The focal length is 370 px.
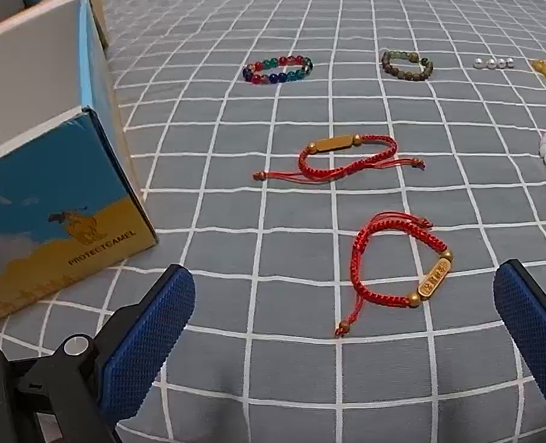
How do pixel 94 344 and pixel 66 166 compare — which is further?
pixel 66 166

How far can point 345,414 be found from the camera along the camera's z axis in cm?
16.7

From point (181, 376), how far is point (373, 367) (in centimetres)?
10.3

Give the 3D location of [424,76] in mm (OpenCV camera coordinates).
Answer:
(151, -146, 330)

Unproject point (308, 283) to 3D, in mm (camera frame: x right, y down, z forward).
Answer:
(20, 36, 212)

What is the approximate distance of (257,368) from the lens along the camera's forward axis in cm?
18.6

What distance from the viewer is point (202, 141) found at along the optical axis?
30.2 centimetres

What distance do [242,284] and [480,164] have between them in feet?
0.645

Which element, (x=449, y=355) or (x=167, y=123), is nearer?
(x=449, y=355)

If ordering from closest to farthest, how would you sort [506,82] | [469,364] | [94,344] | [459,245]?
1. [94,344]
2. [469,364]
3. [459,245]
4. [506,82]

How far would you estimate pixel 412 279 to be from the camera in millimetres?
203

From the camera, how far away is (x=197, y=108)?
0.331 meters

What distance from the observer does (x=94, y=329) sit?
0.679 ft

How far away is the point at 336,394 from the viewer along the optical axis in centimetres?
17.3

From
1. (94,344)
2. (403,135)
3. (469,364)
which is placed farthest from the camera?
(403,135)

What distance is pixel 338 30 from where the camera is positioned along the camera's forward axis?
16.58 inches

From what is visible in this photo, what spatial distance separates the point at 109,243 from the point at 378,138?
0.694ft

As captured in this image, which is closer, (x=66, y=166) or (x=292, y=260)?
(x=66, y=166)

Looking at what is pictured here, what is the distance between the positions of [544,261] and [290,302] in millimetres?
164

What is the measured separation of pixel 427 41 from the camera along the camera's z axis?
1.264 ft

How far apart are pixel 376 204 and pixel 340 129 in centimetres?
8.2

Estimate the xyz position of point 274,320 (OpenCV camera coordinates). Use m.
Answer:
(0.000, 0.055, 0.201)

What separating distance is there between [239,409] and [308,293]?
0.252 feet
